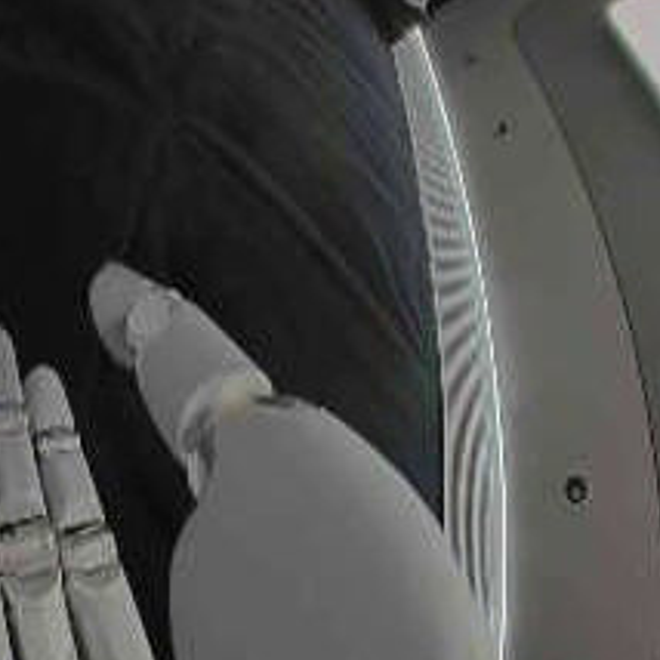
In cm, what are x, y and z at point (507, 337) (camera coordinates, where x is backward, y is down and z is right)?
(-161.6, -0.2, 68.0)

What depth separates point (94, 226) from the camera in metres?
0.599

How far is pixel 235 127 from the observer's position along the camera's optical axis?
97.9 centimetres

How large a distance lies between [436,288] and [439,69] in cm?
128.2

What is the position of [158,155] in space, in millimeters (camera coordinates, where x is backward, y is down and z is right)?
(-755, -282, -305)

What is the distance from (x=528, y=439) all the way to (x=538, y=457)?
62 mm

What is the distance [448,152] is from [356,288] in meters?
1.183

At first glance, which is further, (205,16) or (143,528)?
(205,16)

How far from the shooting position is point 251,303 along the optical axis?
84.8cm

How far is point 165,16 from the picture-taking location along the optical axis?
0.906 m

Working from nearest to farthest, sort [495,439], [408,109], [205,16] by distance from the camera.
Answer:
[205,16] → [495,439] → [408,109]

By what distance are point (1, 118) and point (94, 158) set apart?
0.168m

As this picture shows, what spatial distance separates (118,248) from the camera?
24.72 inches

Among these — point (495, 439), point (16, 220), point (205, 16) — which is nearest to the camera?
point (16, 220)

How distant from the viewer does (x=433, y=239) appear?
178.2 centimetres

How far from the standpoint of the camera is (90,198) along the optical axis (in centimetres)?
60.6

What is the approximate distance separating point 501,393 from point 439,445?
1.101ft

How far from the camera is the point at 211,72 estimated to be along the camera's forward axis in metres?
0.973

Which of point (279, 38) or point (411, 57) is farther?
point (411, 57)

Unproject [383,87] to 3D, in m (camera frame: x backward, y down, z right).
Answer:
(-2.034, -0.932, 0.313)

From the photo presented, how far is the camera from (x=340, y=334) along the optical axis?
3.531ft

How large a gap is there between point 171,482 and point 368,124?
1.424 metres

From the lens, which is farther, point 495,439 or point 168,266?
point 495,439
